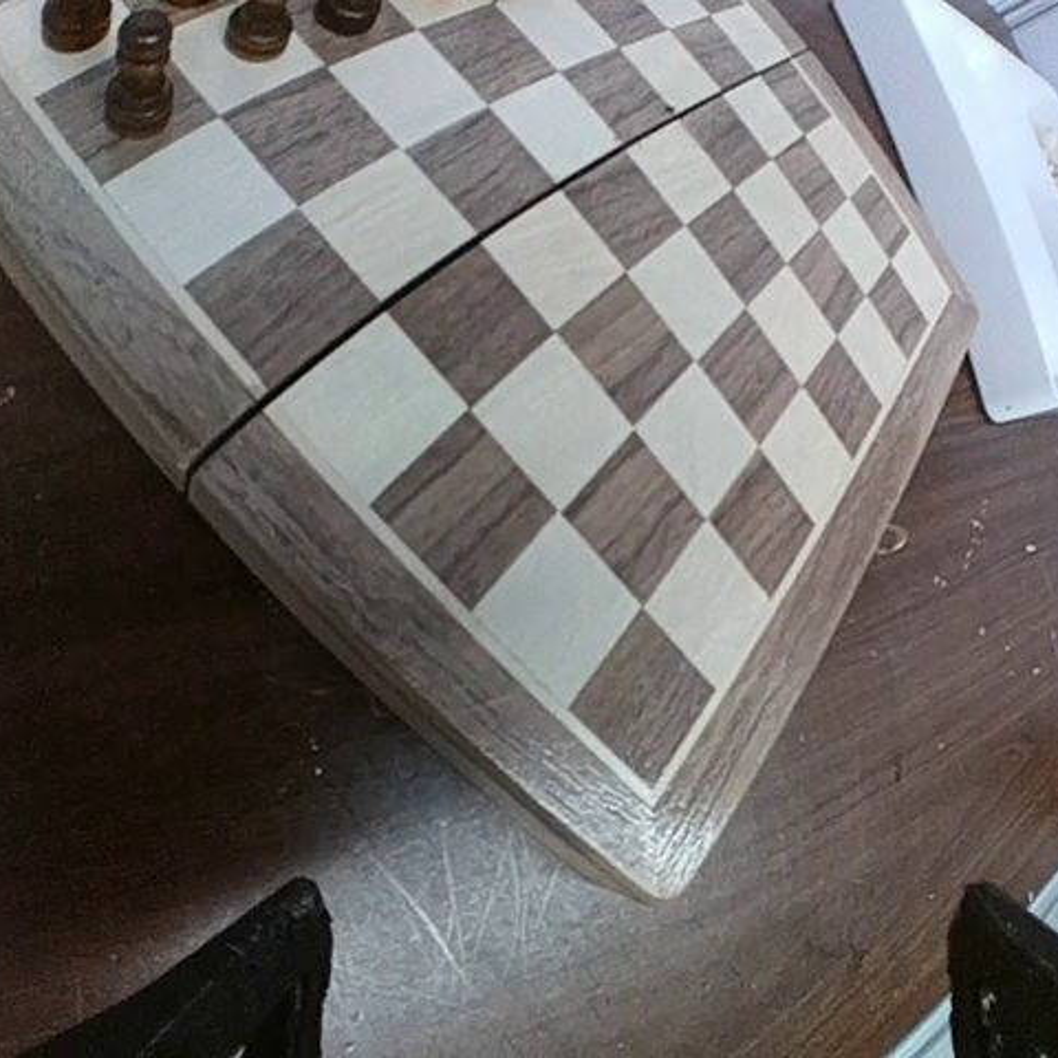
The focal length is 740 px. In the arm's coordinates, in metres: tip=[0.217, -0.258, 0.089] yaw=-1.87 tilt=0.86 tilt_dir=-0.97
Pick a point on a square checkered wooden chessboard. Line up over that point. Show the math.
Square checkered wooden chessboard: pixel (602, 430)
Going straight down, the gripper lands at: (434, 840)
Gap right in the image ≈ 0.027 m
Gap up in the image ≈ 0.095 m
Image right, in the arm's axes = (cos(yaw), sin(yaw)) = (cos(-1.87), sin(-1.87)) = (-0.295, -0.956)
Image up, in the arm's axes = (-sin(yaw), cos(yaw)) = (0.956, -0.295)
Move = gap right × image right + gap up × image up = 0.027 × (-0.295, -0.956) + 0.095 × (0.956, -0.295) = (0.083, -0.054) m
Target = tip + move = (0.217, -0.258) + (0.083, -0.054) = (0.300, -0.312) m
Distance to move = √(0.083² + (-0.054)²) = 0.099 m
Lined up before the move (within 0.02 m)? 0.099 ≥ 0.02, so no
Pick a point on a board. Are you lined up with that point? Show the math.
Board: pixel (563, 314)
Going straight down, the gripper lands at: (434, 840)
Gap right in the image ≈ 0.015 m
Gap up in the image ≈ 0.122 m
Image right, in the arm's axes = (cos(yaw), sin(yaw)) = (cos(-1.87), sin(-1.87)) = (-0.295, -0.956)
Image up, in the arm's axes = (-sin(yaw), cos(yaw)) = (0.956, -0.295)
Move = gap right × image right + gap up × image up = 0.015 × (-0.295, -0.956) + 0.122 × (0.956, -0.295) = (0.112, -0.050) m
Target = tip + move = (0.217, -0.258) + (0.112, -0.050) = (0.329, -0.308) m
Distance to move = √(0.112² + (-0.050)²) = 0.123 m
Lined up (within 0.02 m)? 0.123 ≥ 0.02, so no
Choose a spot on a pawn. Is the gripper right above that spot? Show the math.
Pawn: pixel (258, 27)
Going straight down, the gripper lands at: (434, 840)
Gap right in the image ≈ -0.073 m
Gap up in the image ≈ 0.169 m
Image right, in the arm's axes = (cos(yaw), sin(yaw)) = (cos(-1.87), sin(-1.87)) = (-0.295, -0.956)
Image up, in the arm's axes = (-sin(yaw), cos(yaw)) = (0.956, -0.295)
Move = gap right × image right + gap up × image up = -0.073 × (-0.295, -0.956) + 0.169 × (0.956, -0.295) = (0.183, 0.020) m
Target = tip + move = (0.217, -0.258) + (0.183, 0.020) = (0.400, -0.238) m
Distance to move = √(0.183² + 0.020²) = 0.184 m
Lined up (within 0.02 m)? 0.184 ≥ 0.02, so no
